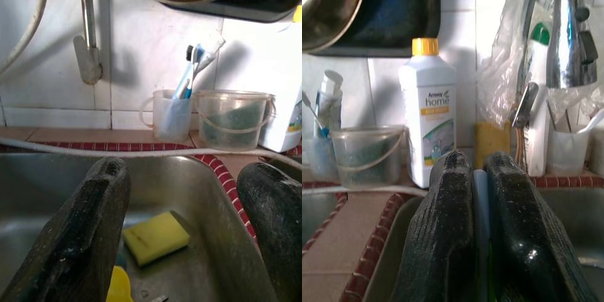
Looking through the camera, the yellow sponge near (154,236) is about 421 millimetres away.
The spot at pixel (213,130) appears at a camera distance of 389 millimetres.
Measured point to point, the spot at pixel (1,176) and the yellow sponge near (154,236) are 261 millimetres apart.
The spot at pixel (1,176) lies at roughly 411 millimetres from the camera.
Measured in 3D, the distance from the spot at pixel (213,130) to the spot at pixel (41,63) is 305 millimetres.
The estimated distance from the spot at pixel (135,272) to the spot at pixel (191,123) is 268 millimetres.
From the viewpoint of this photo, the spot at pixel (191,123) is 465 millimetres away.
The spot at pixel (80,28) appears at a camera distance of 415 millimetres.
